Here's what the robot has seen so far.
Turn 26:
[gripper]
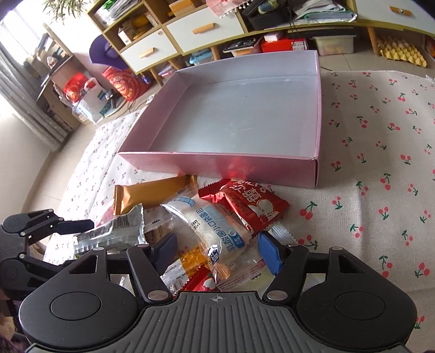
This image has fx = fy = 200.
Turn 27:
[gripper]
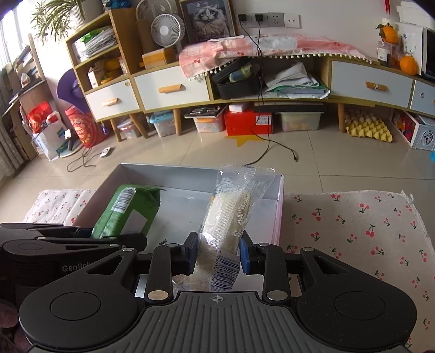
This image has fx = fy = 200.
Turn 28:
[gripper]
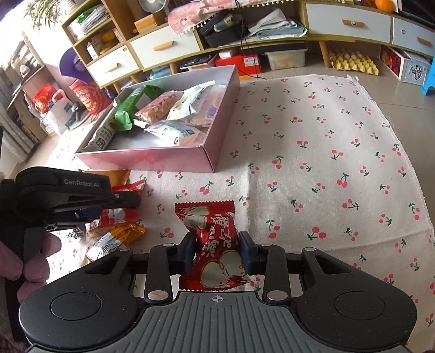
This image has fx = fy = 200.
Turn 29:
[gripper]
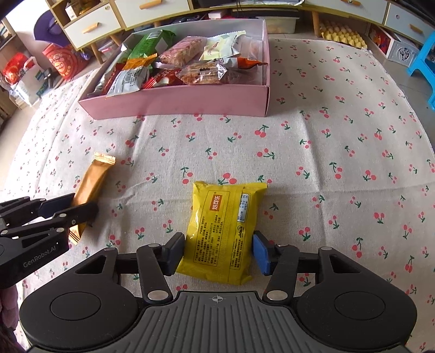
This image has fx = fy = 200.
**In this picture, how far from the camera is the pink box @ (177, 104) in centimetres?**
about 21.5 cm

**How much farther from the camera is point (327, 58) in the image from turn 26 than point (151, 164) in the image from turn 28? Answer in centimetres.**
47.5 cm

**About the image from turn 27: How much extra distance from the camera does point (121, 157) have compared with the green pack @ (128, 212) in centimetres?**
about 88.7 cm

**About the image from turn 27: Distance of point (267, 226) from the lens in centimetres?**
about 23.5 cm

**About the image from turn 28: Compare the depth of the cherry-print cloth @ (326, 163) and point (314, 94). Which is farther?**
point (314, 94)

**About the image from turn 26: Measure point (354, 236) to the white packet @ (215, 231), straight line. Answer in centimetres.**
about 11.7 cm

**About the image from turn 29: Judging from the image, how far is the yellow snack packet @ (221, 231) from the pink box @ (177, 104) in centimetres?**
about 15.6 cm

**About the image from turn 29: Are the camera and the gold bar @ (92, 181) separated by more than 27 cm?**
no

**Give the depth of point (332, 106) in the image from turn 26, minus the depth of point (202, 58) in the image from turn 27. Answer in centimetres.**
-53.1 cm

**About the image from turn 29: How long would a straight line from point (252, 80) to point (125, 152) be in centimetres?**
about 17.3 cm

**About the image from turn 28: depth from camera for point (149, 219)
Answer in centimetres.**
about 22.8 cm

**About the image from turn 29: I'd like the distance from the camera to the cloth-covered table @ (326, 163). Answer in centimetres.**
about 18.2 cm

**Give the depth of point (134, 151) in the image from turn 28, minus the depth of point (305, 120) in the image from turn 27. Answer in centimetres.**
-65.3 cm

